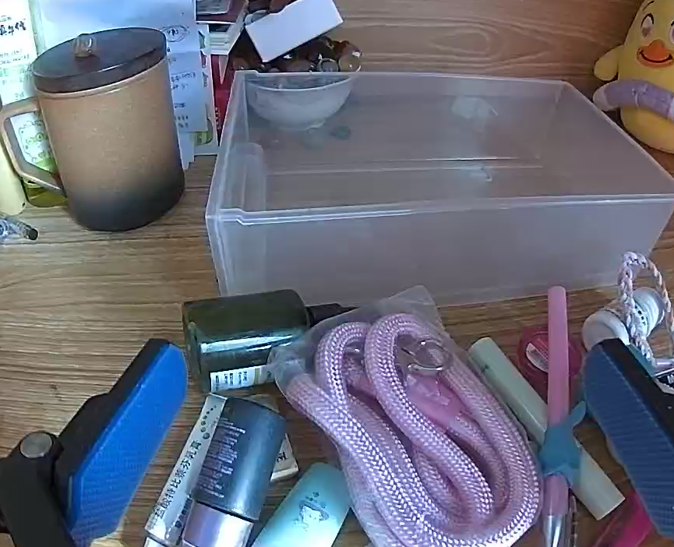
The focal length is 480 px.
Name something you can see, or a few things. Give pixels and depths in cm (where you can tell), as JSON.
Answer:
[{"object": "bagged pink rope", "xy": [418, 445]}, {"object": "empty clear plastic box", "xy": [441, 250]}, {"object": "dark green bottle", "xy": [238, 328], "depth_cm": 19.5}, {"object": "brown lidded mug", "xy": [114, 133], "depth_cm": 24.7}]

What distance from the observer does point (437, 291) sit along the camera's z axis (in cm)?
24.9

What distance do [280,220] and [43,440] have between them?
0.137m

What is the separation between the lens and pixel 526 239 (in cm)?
22.6

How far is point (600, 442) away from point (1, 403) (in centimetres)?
29.9

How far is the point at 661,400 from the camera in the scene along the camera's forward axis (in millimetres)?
77

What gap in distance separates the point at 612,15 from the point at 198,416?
21.28 inches

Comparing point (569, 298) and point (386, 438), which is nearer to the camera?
point (386, 438)

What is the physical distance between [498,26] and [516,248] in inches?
12.10

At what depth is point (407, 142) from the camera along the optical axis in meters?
0.366

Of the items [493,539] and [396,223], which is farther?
[396,223]

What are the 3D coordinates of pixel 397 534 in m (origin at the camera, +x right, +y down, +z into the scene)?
(0.019, 0.095, 0.154)

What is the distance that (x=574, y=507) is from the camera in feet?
0.520

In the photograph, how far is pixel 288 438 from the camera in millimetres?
204

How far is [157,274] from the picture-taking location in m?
0.273

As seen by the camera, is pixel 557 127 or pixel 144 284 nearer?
pixel 144 284

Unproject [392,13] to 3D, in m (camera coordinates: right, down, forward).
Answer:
(0.049, -0.243, 0.401)

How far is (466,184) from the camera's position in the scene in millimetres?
345
